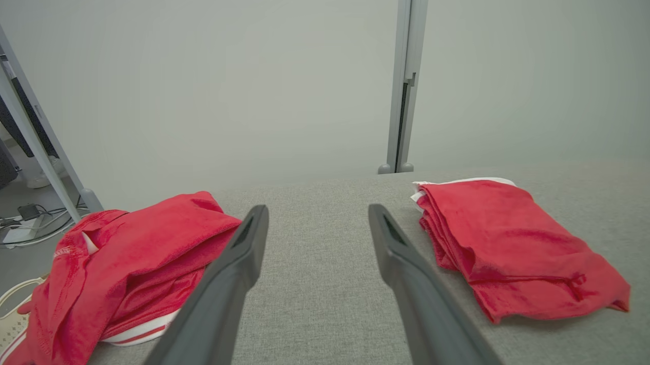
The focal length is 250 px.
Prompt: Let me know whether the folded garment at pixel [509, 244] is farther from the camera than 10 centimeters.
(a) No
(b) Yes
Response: b

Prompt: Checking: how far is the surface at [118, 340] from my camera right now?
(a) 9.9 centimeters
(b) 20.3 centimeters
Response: b

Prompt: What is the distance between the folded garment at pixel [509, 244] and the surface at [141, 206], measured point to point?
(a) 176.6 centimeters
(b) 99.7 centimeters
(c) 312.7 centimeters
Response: b

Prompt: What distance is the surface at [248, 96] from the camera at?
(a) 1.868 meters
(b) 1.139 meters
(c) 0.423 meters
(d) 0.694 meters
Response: d

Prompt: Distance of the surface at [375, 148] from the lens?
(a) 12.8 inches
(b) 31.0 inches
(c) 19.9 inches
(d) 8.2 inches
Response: b

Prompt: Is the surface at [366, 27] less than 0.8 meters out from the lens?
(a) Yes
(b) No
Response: a

